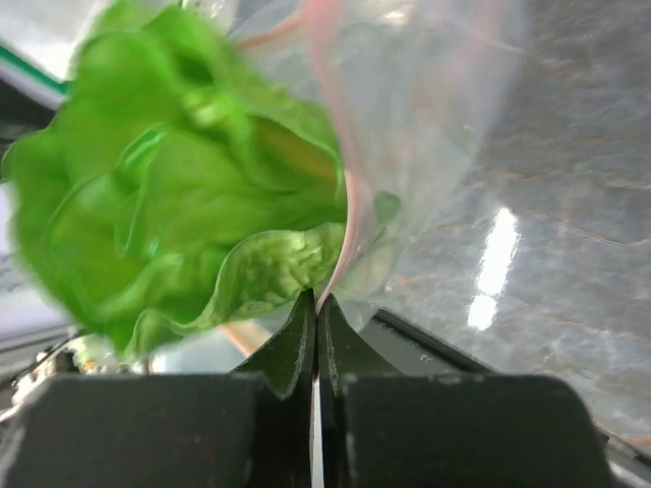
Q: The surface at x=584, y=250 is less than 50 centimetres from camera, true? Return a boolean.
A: True
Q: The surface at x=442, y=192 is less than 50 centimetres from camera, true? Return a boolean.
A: True
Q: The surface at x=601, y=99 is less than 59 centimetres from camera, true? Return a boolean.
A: True
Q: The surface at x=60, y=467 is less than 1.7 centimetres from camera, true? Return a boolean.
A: False
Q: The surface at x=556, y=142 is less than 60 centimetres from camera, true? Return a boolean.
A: True
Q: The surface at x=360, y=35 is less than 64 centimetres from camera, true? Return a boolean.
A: True
